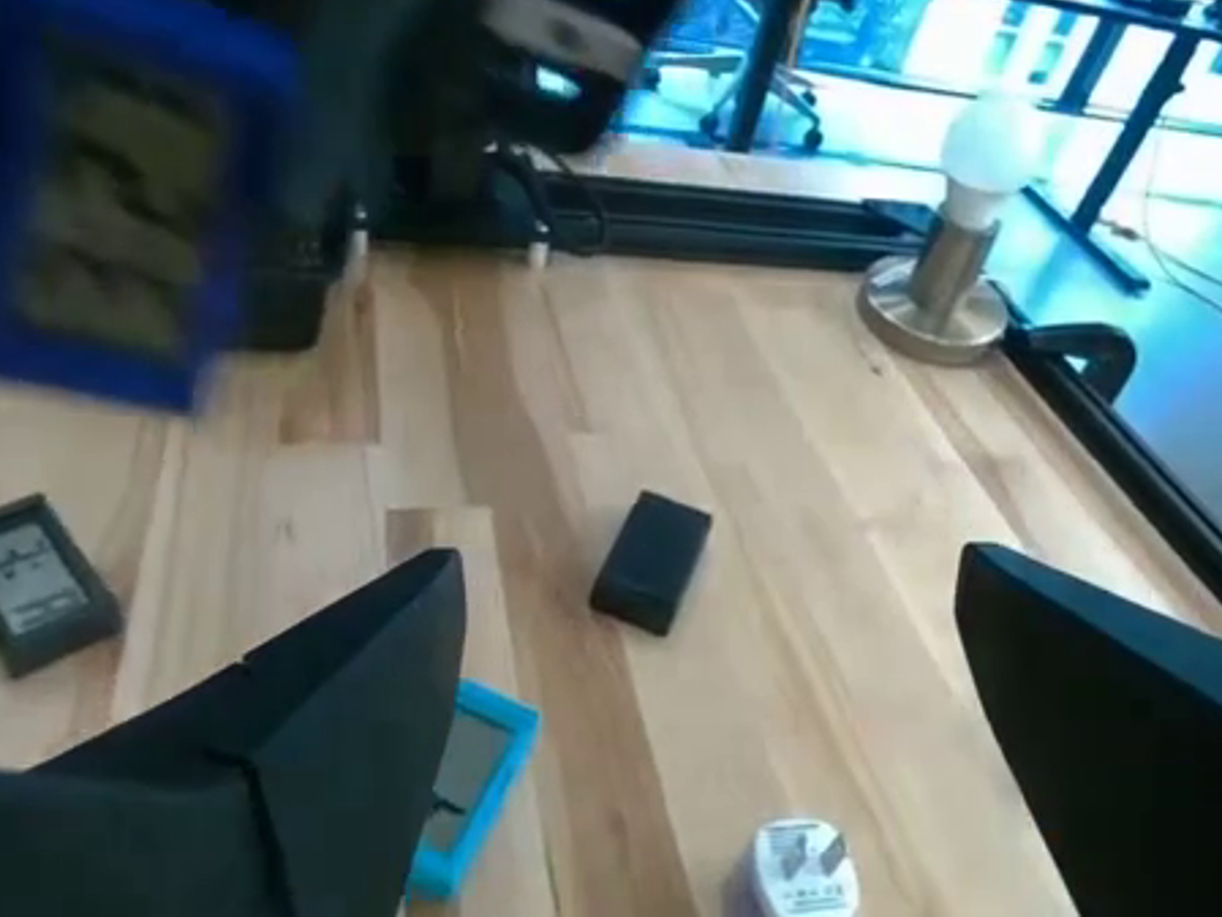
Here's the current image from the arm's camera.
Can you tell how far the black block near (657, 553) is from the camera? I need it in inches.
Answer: around 14.5 in
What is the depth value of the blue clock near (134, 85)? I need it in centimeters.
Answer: around 11.4 cm
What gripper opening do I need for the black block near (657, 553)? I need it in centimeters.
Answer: around 3.4 cm
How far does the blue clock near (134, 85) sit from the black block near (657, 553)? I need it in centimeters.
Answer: around 28.2 cm
